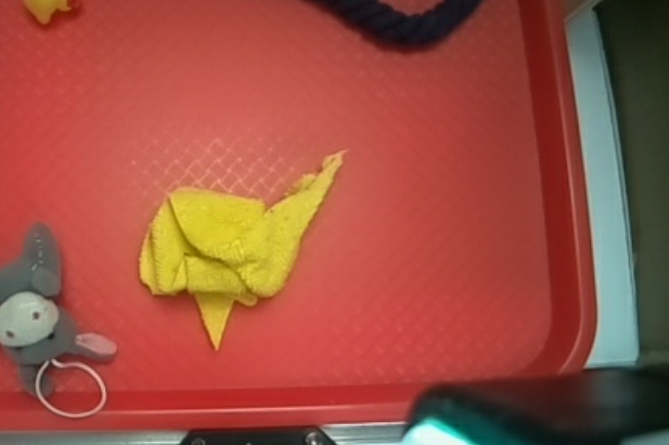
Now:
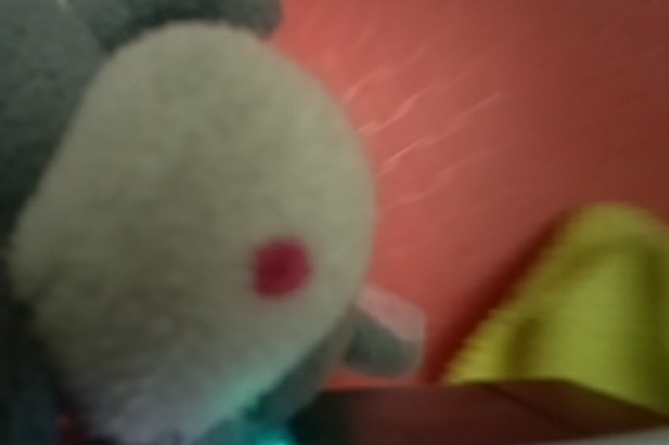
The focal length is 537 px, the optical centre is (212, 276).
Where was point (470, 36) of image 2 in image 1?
[140, 136]
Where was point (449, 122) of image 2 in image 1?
[139, 172]
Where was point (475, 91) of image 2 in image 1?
[147, 157]
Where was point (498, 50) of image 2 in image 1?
[152, 139]
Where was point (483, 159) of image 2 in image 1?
[156, 183]
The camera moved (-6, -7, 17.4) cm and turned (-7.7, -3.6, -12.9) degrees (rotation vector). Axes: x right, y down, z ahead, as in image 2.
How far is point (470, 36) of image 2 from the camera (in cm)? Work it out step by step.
In image 1: (140, 136)
Lens distortion: too large to triangulate
Depth: about 12.2 cm
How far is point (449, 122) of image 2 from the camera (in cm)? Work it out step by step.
In image 1: (139, 172)
Lens distortion: small
Corrected for the turn = (139, 172) rotated by (7.7, 3.6, 12.9) degrees = (205, 85)
Parallax in x = 205 - 449 = -244 px
Pixels from centre = 205 - 212 = -7 px
Depth = (focal length * move right - pixels from centre * move ahead) / parallax = (537 * (-6) - (-7) * 17.4) / (-244) = (-3222 - (-121.8)) / (-244) = -3100.2 / (-244) = 12.7 cm
